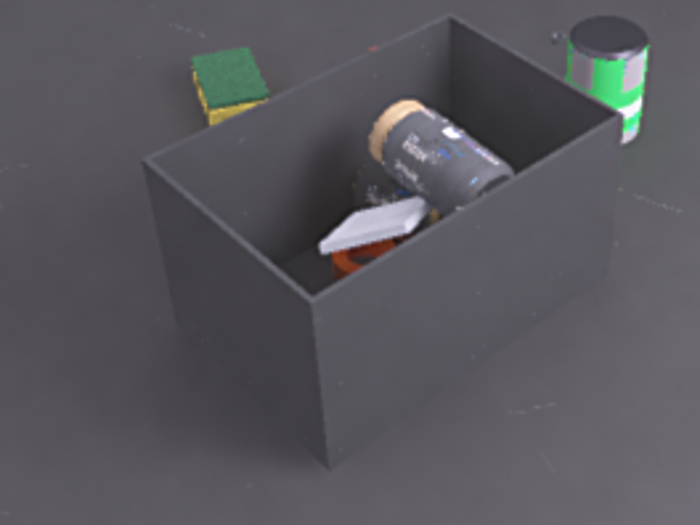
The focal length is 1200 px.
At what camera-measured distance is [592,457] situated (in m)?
0.880

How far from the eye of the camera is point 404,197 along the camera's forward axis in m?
0.983

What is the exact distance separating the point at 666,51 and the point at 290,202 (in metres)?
0.495

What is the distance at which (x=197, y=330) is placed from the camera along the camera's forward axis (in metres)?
0.974

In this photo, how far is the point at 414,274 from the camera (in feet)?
2.725

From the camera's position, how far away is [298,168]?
0.996 meters

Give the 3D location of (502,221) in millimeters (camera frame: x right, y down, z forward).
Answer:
(110, -29, 867)

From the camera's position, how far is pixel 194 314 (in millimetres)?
961

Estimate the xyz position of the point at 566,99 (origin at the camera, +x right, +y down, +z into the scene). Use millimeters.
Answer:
(171, -130, 944)

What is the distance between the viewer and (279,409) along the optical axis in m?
0.911

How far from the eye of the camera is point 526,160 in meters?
1.026

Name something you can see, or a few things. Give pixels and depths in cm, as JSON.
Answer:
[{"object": "jar", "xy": [436, 157], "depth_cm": 89.9}, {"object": "can", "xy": [611, 64], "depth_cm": 107.3}, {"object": "tile", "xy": [377, 224], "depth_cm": 92.1}, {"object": "sponge", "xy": [229, 83], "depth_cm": 120.2}]
